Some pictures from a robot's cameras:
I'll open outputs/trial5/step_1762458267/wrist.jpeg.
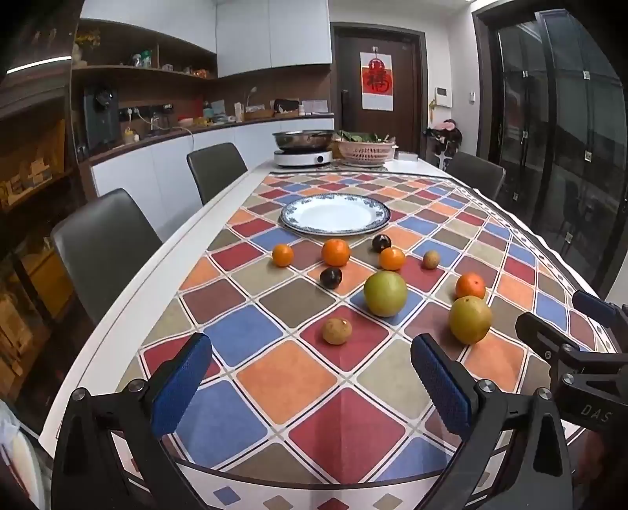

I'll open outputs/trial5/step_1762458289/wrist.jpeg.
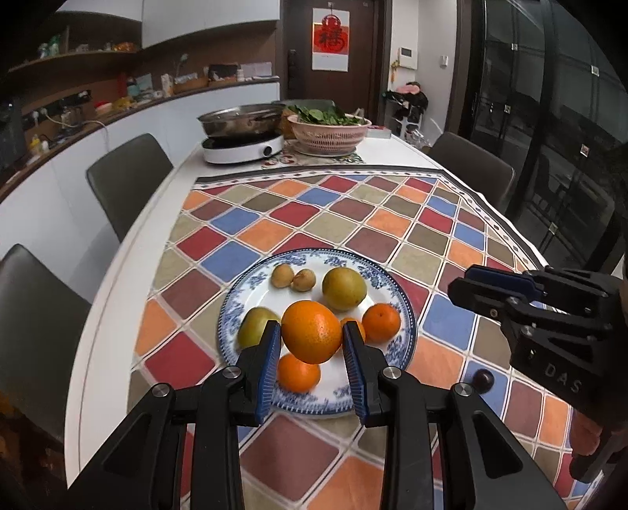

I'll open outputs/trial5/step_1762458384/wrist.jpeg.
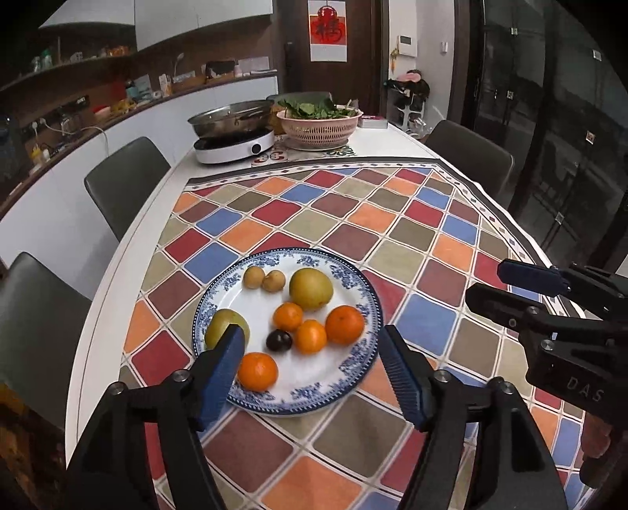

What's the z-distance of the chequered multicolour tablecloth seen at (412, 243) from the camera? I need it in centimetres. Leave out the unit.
35.6
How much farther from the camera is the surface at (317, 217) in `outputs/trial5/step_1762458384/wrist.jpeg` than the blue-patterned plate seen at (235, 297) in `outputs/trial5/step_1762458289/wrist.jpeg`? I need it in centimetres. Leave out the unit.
13.4
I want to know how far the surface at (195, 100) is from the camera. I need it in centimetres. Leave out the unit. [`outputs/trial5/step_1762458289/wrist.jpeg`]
127.4
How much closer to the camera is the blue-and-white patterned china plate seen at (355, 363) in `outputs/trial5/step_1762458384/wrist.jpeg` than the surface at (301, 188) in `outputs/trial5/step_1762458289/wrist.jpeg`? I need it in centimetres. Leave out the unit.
27.2
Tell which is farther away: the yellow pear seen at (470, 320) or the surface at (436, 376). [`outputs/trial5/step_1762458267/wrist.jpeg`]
yellow pear seen at (470, 320)
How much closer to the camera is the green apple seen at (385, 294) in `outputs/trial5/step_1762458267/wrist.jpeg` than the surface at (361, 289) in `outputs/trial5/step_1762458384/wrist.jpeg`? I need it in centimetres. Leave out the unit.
5.4
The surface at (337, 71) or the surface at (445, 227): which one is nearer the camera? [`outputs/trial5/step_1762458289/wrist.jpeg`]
surface at (445, 227)
